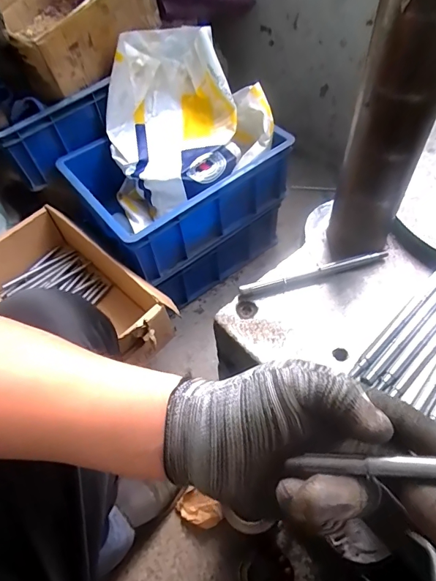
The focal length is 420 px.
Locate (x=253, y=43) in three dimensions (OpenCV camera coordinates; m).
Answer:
(0.095, -0.661, 1.112)

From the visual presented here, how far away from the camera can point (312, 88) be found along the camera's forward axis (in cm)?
111.2

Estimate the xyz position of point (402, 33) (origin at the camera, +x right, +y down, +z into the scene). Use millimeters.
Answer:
(122, -170, 274)

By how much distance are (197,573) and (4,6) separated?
1.195 meters

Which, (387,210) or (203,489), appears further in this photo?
(387,210)

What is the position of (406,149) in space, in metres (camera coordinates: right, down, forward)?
(0.157, -0.118, 0.347)

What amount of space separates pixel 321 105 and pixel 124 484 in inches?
40.44

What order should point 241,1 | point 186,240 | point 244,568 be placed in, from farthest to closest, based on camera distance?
1. point 241,1
2. point 186,240
3. point 244,568

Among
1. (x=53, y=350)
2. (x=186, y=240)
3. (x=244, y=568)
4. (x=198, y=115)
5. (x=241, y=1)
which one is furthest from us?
(x=241, y=1)

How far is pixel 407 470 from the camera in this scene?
0.220 metres

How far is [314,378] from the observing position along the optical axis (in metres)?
0.232

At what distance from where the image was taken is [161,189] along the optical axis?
826mm

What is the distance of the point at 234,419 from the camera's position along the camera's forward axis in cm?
23.6

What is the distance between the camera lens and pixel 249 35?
1102mm

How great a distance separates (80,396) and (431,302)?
0.335m

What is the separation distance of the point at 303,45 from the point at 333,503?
112.3cm

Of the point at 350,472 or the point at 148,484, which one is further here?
the point at 148,484

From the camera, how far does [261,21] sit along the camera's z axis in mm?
1080

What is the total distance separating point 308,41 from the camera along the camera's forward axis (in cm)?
103.5

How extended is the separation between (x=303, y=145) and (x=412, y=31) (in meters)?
0.989

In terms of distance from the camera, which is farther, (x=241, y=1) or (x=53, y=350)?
(x=241, y=1)

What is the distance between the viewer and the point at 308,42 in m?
1.038

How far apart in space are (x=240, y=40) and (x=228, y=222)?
1.915 ft
